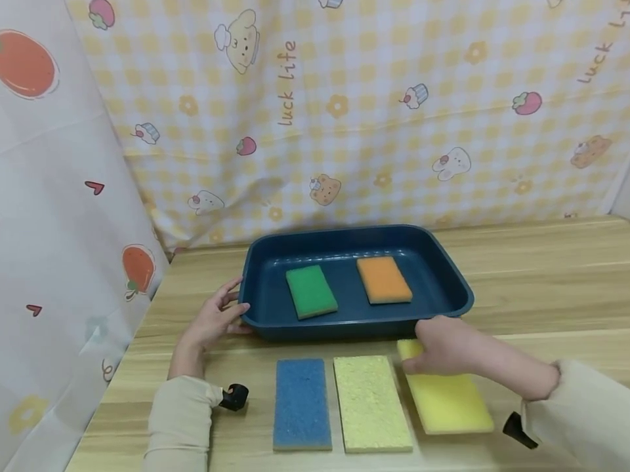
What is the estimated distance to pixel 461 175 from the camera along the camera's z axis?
0.628 meters

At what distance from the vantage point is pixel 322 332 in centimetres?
47.8

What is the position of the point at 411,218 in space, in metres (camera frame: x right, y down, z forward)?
(0.204, -0.042, 0.679)

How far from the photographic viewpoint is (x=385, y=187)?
2.032 ft

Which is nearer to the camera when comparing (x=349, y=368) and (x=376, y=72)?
(x=349, y=368)

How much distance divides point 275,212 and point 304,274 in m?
0.166

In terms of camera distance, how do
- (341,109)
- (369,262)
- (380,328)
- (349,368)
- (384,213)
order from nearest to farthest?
(349,368)
(380,328)
(341,109)
(369,262)
(384,213)

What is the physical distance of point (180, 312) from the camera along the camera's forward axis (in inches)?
22.67

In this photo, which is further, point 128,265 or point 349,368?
point 128,265

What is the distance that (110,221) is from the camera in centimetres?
48.0

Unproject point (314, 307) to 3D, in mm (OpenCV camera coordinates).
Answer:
(-3, 134, 516)

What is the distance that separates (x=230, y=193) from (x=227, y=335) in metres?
0.296

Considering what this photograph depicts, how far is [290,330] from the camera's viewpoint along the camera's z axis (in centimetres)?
48.5

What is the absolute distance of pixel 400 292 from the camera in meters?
0.526

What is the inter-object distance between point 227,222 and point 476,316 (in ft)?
1.678

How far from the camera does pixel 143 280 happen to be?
560 mm

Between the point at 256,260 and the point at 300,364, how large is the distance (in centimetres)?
27.6

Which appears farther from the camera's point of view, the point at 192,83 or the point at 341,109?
the point at 341,109

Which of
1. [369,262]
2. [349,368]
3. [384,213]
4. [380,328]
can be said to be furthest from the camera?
[384,213]

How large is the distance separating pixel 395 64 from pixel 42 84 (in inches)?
19.46

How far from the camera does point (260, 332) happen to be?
48.4cm

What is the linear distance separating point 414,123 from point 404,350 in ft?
1.352

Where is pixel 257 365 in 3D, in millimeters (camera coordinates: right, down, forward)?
(-85, 210, 441)
